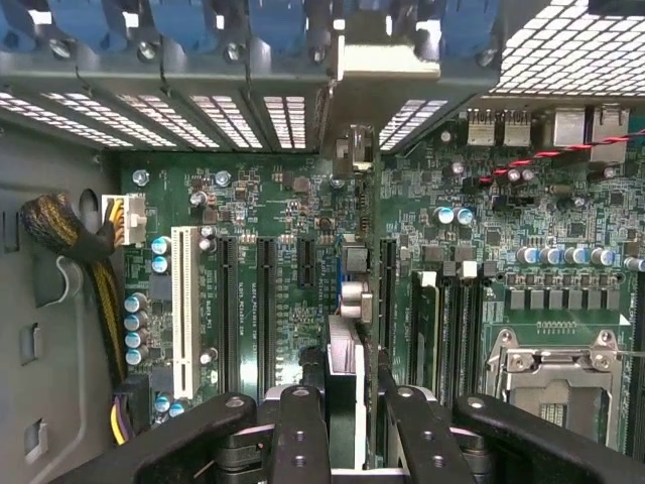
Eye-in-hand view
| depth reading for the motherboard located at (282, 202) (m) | 0.205 |
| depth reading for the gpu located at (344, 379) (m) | 0.119 |
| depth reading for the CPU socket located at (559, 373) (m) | 0.210 |
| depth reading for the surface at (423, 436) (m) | 0.086 |
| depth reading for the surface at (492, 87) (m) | 0.100 |
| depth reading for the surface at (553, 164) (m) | 0.204 |
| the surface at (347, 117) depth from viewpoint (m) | 0.121 |
